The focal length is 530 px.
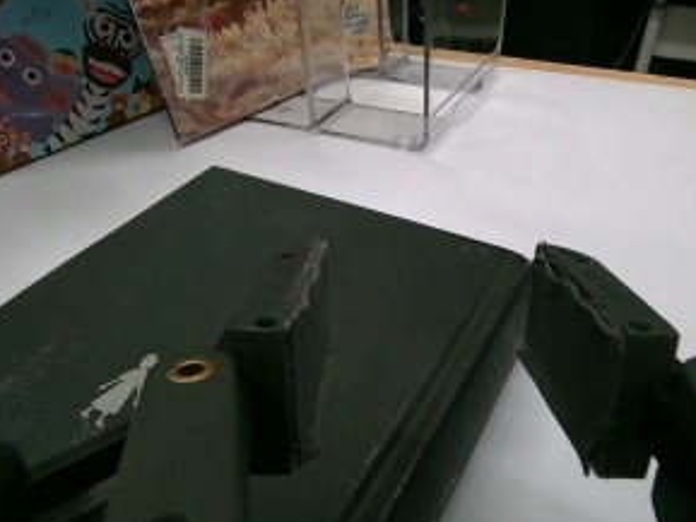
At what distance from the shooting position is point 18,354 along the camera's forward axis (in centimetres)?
16.5

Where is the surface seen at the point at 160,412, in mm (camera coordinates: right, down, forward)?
(-23, 18, 65)

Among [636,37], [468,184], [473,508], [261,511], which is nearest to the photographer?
[261,511]

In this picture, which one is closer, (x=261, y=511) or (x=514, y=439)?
(x=261, y=511)

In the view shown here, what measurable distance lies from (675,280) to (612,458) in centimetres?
17.2

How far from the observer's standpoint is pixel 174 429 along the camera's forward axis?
62mm

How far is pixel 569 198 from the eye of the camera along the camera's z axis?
0.266 meters

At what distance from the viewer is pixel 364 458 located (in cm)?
12.3

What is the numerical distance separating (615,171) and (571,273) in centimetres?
23.0

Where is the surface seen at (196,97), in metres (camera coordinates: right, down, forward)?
(-0.095, -0.103, 0.337)

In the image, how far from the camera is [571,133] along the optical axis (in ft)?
1.050

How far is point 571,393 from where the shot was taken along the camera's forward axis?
0.270 ft

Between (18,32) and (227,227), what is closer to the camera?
(227,227)

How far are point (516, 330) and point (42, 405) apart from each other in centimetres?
14.0

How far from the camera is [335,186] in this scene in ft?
0.961

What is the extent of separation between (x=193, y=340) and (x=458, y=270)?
8.6 cm

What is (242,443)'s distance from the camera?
0.062 meters
